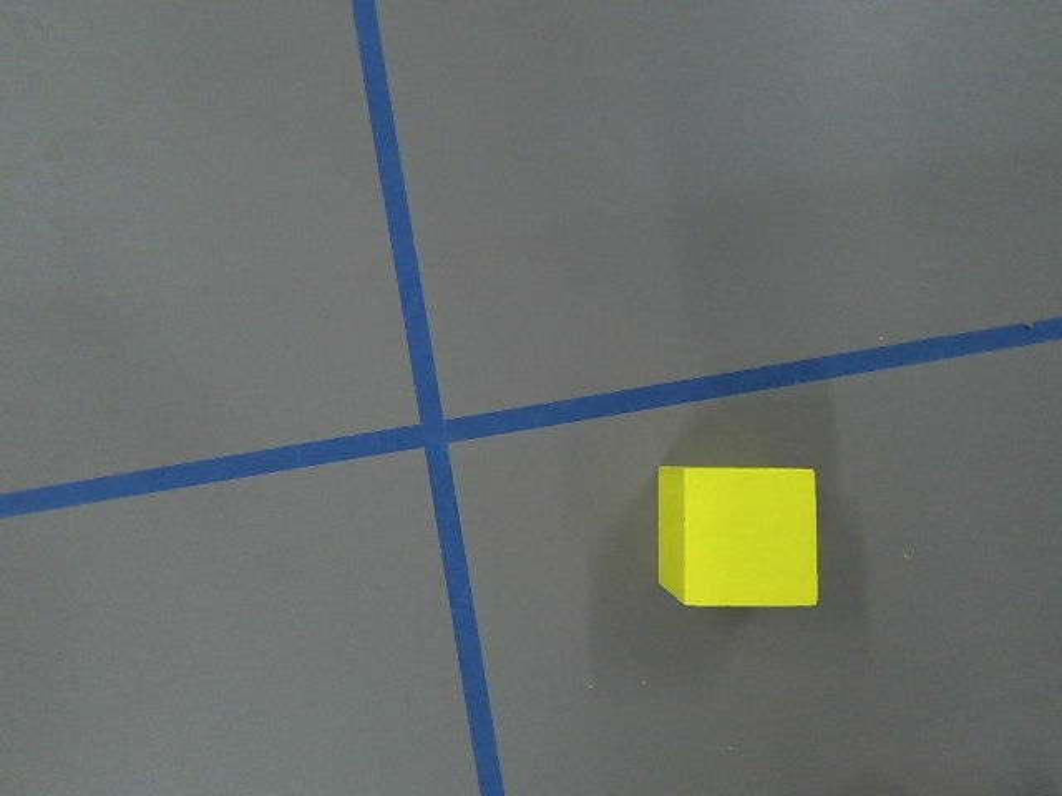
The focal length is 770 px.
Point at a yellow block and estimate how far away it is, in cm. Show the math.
Position in the image: (739, 538)
Endpoints: (659, 536), (815, 536)
Size in the image = 815 − 659 = 156 px
Physical size ≈ 6.0 cm
Distance from the camera = focal length × physical size / size in the image = 770 × 6.0 / 156 = 29.6 cm
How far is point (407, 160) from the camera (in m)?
0.332
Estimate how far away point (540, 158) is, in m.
0.334
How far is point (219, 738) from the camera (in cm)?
32.1
